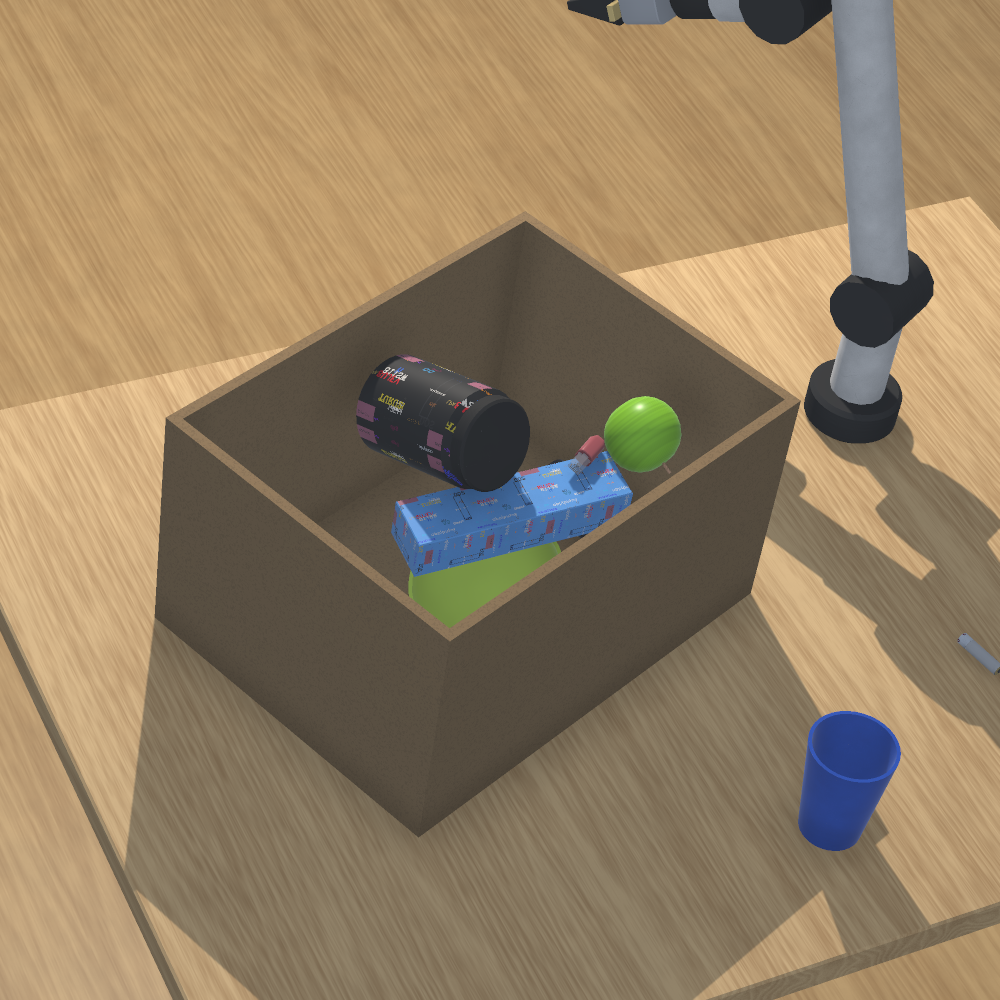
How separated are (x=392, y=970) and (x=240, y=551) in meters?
0.337

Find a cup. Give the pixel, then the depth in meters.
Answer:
[844,777], 2.178 meters

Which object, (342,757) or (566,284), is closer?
(342,757)

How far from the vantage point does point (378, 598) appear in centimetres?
209.7

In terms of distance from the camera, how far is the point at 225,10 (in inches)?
170.05

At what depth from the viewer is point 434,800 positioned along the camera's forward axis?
7.195ft

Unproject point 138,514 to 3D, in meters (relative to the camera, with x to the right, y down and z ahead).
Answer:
(-0.301, 0.012, 2.420)

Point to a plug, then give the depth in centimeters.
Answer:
[587, 454], 231.5 centimeters

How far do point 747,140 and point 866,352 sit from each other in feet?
5.756

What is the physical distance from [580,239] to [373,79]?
0.442 metres

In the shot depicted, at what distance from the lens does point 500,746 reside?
2.229 metres

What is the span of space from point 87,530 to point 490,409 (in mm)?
379

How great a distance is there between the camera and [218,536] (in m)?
2.213

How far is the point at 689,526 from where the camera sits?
2.264m

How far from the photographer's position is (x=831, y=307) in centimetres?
251.7

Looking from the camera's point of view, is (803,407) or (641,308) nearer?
(641,308)

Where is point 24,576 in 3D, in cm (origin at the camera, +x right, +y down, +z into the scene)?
(-38.6, 6.2, 235.4)

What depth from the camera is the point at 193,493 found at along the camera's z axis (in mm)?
2209

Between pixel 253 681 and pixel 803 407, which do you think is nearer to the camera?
pixel 253 681
